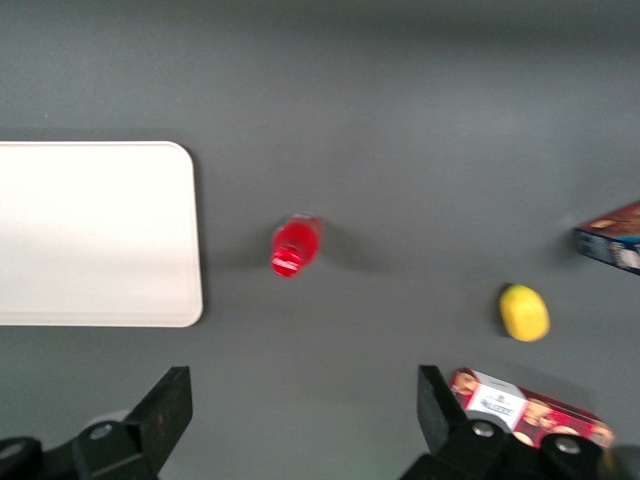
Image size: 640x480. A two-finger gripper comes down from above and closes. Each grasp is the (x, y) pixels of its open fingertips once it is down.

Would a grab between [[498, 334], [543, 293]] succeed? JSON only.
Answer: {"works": true}

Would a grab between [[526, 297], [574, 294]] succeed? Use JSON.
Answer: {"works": false, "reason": "finger_hits_object"}

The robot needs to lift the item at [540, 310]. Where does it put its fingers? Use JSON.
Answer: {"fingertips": [[502, 335], [535, 286]]}

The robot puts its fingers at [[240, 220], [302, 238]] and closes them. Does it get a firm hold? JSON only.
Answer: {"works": false, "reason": "slips"}

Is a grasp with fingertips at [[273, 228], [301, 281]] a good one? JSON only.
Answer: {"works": true}

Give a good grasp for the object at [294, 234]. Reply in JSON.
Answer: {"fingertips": [[259, 244], [321, 261]]}

